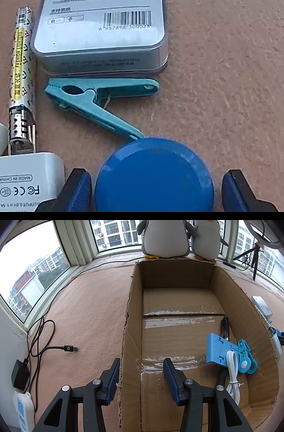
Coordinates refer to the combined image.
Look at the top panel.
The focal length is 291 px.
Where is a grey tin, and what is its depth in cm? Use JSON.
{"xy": [102, 14], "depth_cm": 14.0}
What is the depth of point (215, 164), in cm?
13.1
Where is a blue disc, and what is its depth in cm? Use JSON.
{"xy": [155, 193], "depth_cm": 11.2}
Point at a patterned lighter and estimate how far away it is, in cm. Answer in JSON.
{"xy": [22, 76], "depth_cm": 13.0}
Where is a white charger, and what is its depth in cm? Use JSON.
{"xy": [17, 191], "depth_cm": 10.4}
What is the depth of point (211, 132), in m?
0.138
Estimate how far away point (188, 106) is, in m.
0.144
